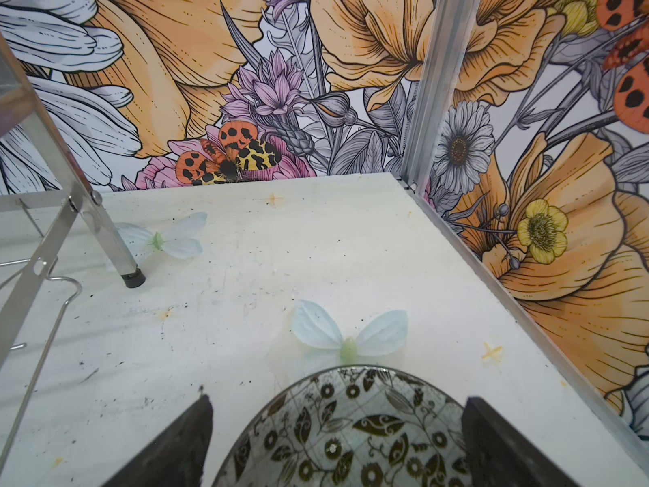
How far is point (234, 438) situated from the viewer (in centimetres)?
17.4

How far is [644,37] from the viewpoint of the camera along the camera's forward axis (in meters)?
0.20

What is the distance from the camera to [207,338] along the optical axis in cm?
22.6

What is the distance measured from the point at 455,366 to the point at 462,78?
0.36 m

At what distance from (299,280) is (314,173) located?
246mm

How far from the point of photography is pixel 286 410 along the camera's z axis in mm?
118

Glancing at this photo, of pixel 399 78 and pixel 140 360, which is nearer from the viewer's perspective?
pixel 140 360

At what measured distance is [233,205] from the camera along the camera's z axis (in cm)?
37.2

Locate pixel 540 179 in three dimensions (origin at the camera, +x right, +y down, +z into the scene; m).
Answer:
(0.234, -0.064, 0.286)

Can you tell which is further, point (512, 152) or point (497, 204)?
point (497, 204)

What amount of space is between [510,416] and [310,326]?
0.537ft

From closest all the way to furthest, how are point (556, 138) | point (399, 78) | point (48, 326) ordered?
point (48, 326), point (556, 138), point (399, 78)

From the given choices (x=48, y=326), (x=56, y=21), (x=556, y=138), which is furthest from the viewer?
(x=56, y=21)

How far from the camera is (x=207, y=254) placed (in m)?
0.30

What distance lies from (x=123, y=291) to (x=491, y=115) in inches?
17.66

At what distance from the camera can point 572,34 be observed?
248mm

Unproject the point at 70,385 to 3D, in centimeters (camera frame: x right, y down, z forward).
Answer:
(-17.8, 9.3, 19.6)

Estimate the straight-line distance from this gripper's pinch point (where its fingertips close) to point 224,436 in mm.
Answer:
124

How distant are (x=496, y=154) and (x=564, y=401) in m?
0.27

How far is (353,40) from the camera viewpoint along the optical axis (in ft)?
1.23

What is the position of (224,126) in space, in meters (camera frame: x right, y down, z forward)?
(-0.139, -0.151, 0.400)

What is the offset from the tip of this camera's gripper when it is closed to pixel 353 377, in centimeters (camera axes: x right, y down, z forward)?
(1.0, 0.5, 3.7)

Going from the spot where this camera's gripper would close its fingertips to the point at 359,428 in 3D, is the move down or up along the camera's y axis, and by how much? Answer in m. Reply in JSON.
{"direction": "down", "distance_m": 0.034}

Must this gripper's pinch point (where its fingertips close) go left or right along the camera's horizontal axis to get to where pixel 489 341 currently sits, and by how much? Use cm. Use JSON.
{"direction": "right", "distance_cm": 14.2}

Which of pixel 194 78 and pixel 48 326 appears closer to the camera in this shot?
pixel 48 326

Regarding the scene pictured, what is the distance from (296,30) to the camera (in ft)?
1.16

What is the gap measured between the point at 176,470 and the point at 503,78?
16.75 inches
